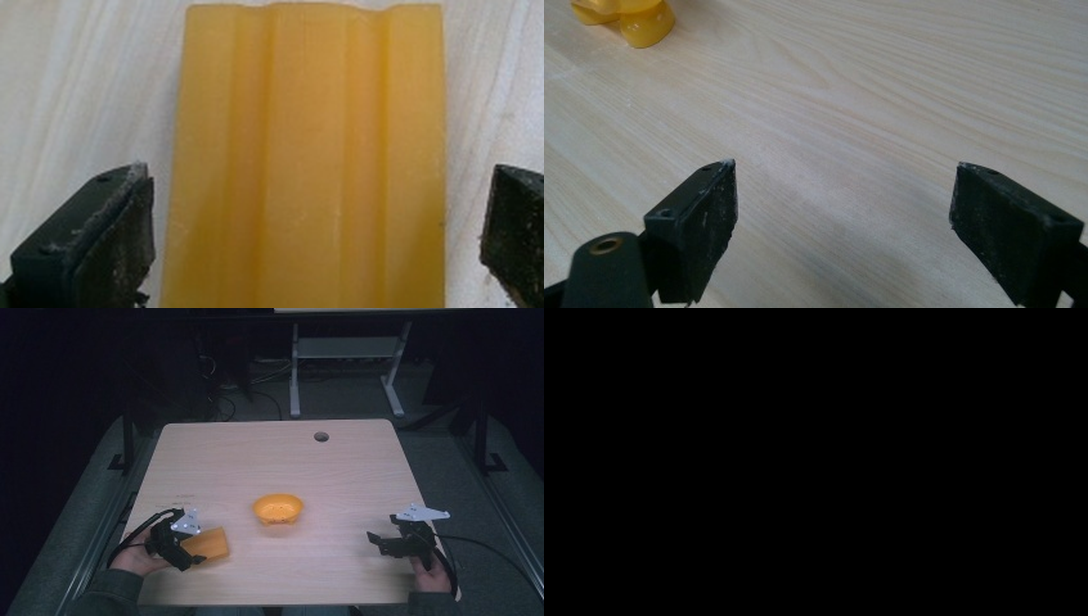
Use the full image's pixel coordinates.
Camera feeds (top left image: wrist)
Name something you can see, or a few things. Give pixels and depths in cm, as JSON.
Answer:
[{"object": "ridged orange block", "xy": [306, 203], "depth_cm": 11.4}]

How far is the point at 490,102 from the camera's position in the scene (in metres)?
0.14

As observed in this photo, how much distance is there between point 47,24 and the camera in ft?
0.55

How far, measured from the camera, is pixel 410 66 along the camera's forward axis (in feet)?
0.39

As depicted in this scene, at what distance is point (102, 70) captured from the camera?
6.38 inches

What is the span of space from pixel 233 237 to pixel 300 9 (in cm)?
6.2

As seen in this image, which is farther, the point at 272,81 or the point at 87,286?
the point at 272,81

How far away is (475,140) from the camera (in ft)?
0.47

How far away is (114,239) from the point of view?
7.8 cm

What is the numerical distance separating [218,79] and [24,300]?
0.239 ft

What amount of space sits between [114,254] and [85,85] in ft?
0.33

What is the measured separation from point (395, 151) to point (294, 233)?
0.107 ft

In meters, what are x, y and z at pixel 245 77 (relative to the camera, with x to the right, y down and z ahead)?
(-0.007, -0.020, 0.122)

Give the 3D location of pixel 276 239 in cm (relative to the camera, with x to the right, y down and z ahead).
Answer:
(0.1, 2.1, 11.3)

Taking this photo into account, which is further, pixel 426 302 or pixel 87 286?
pixel 426 302

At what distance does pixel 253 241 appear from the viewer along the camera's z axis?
0.12 meters

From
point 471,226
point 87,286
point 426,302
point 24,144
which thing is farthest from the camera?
point 24,144

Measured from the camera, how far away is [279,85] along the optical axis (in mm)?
119
